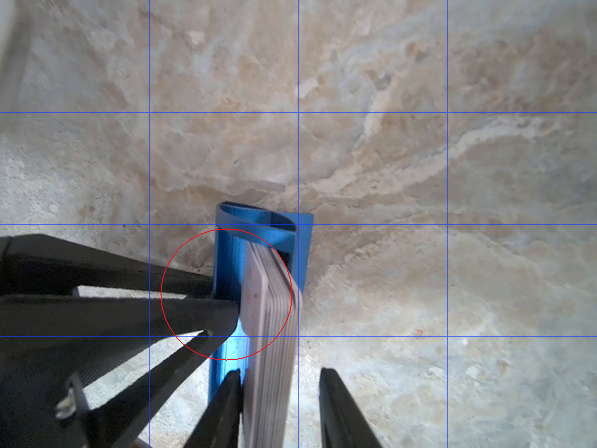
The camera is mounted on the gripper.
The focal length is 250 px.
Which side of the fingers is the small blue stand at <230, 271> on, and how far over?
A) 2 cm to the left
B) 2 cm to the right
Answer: A) 2 cm to the left
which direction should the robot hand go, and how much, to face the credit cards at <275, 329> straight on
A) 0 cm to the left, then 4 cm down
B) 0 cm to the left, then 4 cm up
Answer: B) 0 cm to the left, then 4 cm up
